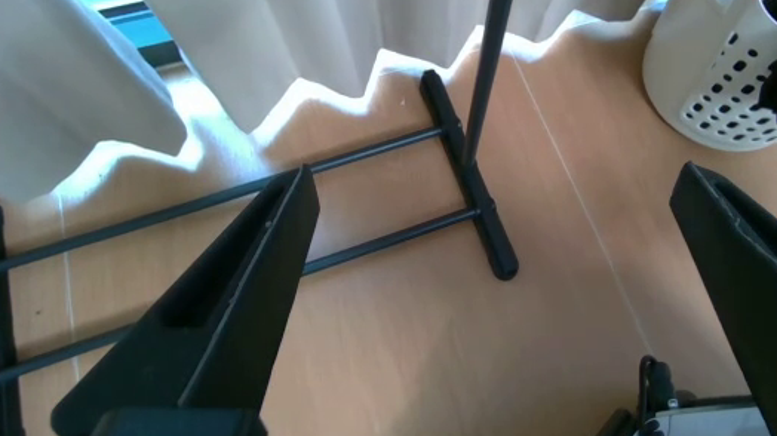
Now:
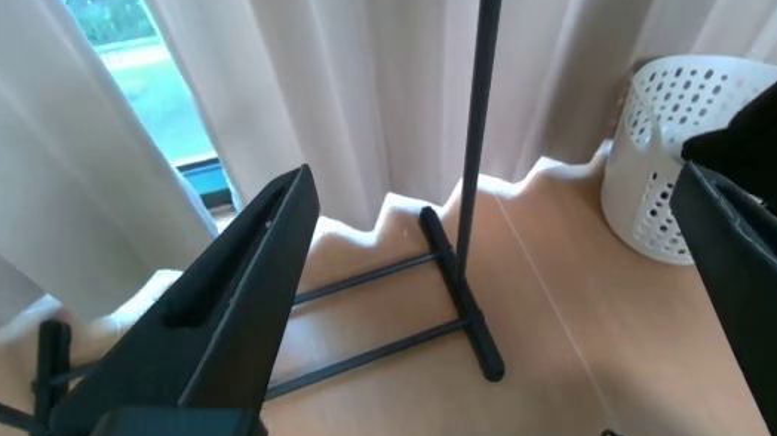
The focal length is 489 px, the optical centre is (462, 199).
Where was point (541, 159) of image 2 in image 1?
[573, 13]
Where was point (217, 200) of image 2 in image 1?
[163, 58]
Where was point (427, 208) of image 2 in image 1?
[430, 72]
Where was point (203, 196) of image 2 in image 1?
[144, 51]
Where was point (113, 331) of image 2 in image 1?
[55, 212]
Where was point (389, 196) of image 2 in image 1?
[381, 54]
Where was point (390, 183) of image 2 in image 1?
[384, 40]
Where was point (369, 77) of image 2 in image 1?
out of view
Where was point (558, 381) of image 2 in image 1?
[578, 283]
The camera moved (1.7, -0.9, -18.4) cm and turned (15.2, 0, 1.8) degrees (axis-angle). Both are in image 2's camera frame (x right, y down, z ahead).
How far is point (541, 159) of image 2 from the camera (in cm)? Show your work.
In image 1: (573, 13)
Lens distortion: small
Without the rotation = (573, 13) rotated by (-15.2, 0, -1.8) degrees = (563, 148)
Shift in x = 563 - 541 = 22 px
Pixels from centre = 563 - 462 = 101 px
Depth = (focal length * move right - pixels from centre * move ahead) / shift = (489 * 1.7 - 101 * (-18.4)) / 22 = (831.3 - (-1858.4)) / 22 = 2689.7 / 22 = 122.3 cm
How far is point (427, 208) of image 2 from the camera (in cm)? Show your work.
In image 1: (430, 72)
Lens distortion: small
Without the rotation = (430, 72) rotated by (-15.2, 0, -1.8) degrees = (429, 205)
Shift in y = 205 - 208 = -3 px, too small to triangulate
Estimated depth ~ 110.9 cm
